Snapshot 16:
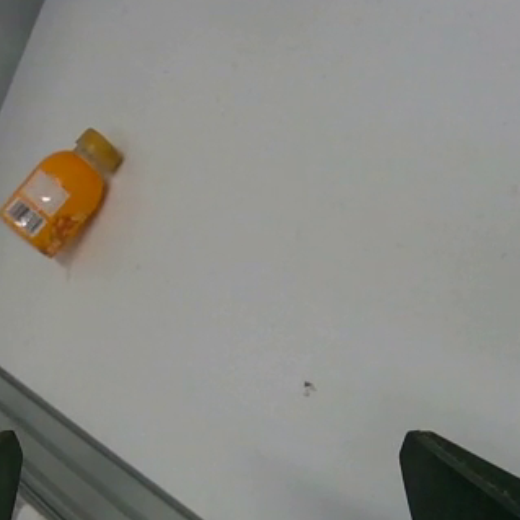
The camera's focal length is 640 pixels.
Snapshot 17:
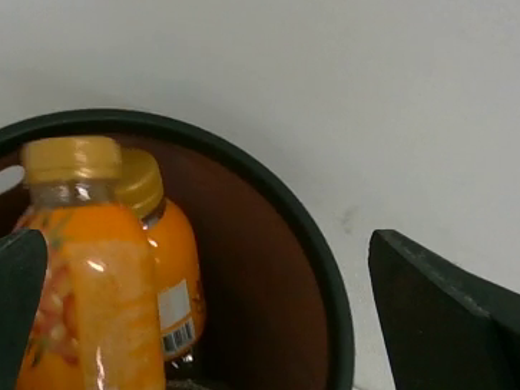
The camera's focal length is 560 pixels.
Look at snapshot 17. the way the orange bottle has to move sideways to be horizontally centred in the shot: right.
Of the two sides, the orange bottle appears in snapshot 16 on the left.
